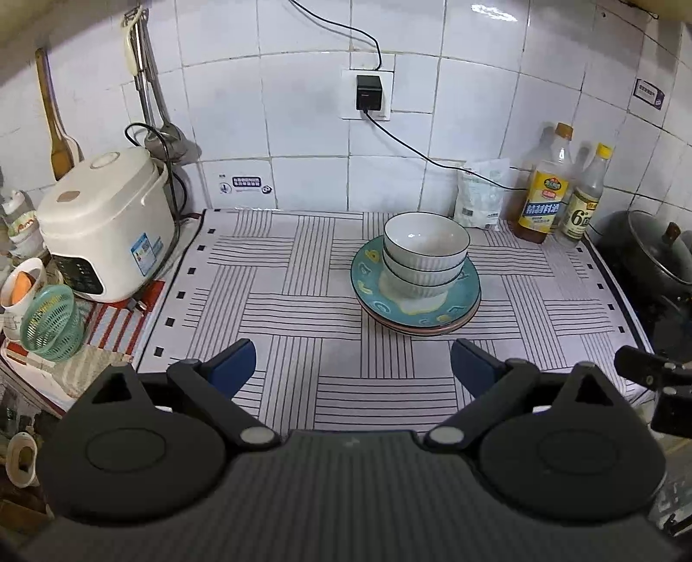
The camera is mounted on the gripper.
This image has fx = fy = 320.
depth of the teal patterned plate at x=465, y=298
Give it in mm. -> Roughly 466 mm.
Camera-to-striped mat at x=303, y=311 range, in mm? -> Roughly 475 mm.
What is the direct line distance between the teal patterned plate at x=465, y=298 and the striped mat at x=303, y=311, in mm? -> Roughly 241 mm.
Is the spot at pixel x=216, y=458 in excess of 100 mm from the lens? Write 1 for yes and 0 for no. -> 0
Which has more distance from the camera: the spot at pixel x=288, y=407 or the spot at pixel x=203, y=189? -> The spot at pixel x=203, y=189.
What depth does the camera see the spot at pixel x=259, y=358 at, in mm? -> Roughly 414 mm.
